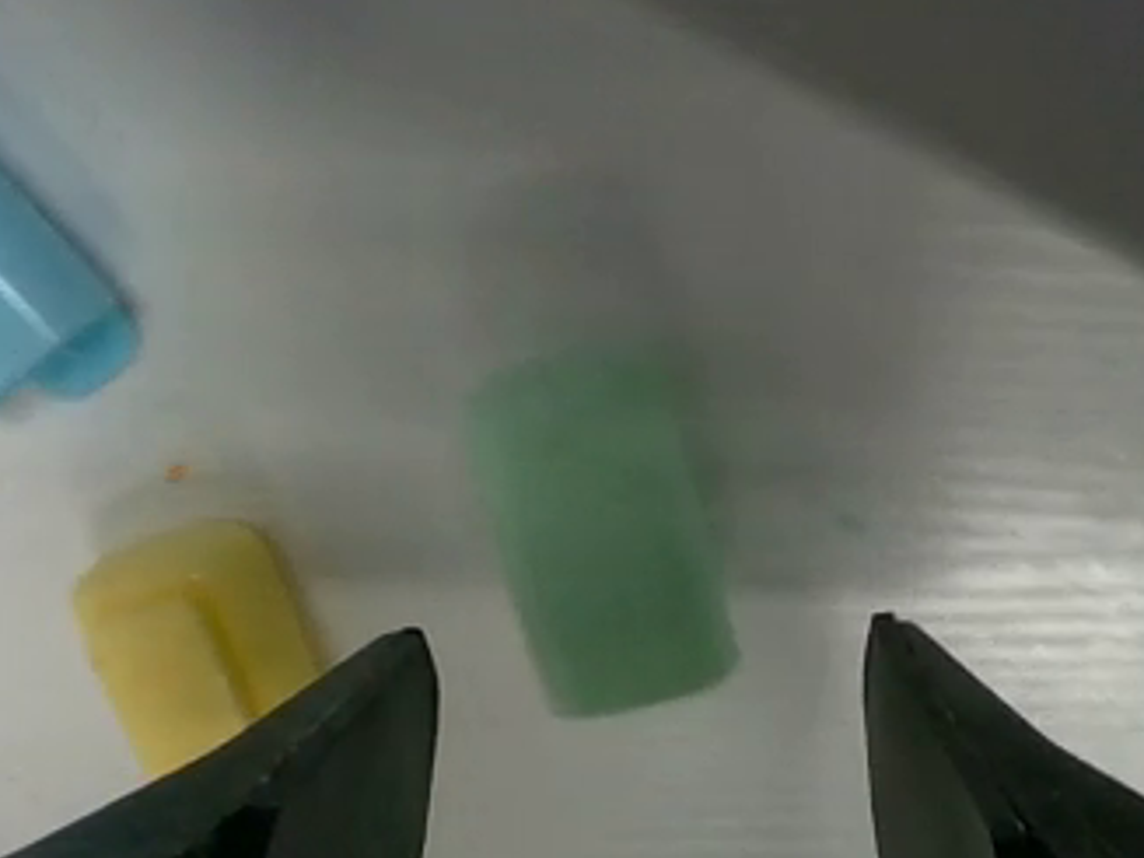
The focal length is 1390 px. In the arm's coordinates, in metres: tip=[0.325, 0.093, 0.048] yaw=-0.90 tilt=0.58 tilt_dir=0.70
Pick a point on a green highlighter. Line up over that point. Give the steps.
Green highlighter: pixel (585, 467)
Going straight down, the gripper lands at: (652, 620)
Offset right in the picture ≈ -0.007 m
Offset up in the picture ≈ 0.017 m
Picture right, in the arm's axes = (cos(yaw), sin(yaw)) = (cos(-0.90), sin(-0.90)) = (0.622, -0.783)
Picture up, in the arm's axes = (-sin(yaw), cos(yaw)) = (0.783, 0.622)
Move = offset right * picture right + offset up * picture up = -0.007 * (0.622, -0.783) + 0.017 * (0.783, 0.622) = (0.009, 0.016) m
Goal = tip + move = (0.325, 0.093) + (0.009, 0.016) = (0.334, 0.109) m
Length of the move = sqrt(0.009^2 + 0.016^2) = 0.018 m
Lined up before moving (within 0.02 m)? 0.018 < 0.02, so yes
